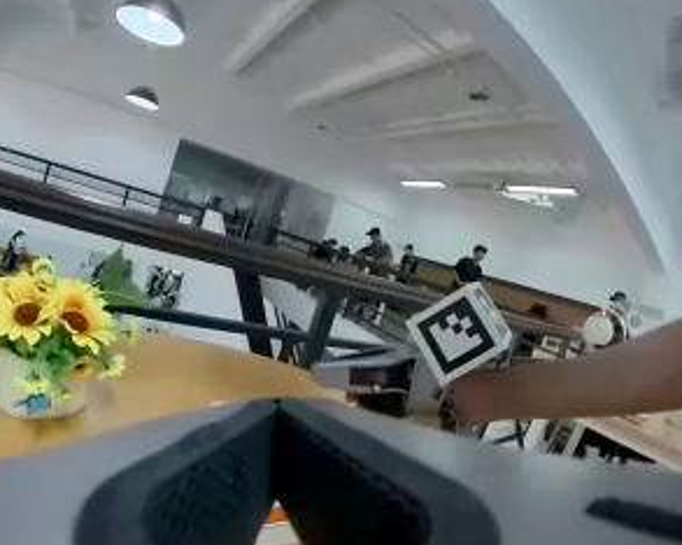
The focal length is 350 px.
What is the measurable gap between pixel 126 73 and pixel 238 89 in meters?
1.886

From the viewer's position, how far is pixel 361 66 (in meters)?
4.244

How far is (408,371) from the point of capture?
0.327 m

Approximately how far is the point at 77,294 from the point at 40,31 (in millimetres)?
6254

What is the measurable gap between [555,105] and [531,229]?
4425mm

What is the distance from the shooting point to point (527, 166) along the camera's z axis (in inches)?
191.39

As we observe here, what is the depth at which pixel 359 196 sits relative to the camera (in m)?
6.461

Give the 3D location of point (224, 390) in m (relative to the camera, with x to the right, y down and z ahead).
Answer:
(-0.200, 0.213, 0.590)

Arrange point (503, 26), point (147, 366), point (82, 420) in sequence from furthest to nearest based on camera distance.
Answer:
1. point (503, 26)
2. point (147, 366)
3. point (82, 420)

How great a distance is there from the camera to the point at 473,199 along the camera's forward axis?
604.5cm

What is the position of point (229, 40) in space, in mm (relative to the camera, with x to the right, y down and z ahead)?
(-1491, -3300, 4151)

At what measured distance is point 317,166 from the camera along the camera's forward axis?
241.75 inches

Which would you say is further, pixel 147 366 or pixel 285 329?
pixel 285 329

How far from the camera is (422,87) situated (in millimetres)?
4096

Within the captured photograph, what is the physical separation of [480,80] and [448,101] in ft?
2.331

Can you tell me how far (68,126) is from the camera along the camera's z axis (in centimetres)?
410.1

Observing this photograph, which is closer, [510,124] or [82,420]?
[82,420]

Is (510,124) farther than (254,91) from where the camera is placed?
No

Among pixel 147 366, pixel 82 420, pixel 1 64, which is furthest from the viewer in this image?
pixel 1 64

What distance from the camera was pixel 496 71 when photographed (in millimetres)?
3289

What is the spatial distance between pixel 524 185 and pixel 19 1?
8031 mm

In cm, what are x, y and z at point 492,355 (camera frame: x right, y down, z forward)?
(12.9, 7.1, 29.8)

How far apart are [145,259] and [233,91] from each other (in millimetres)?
3244
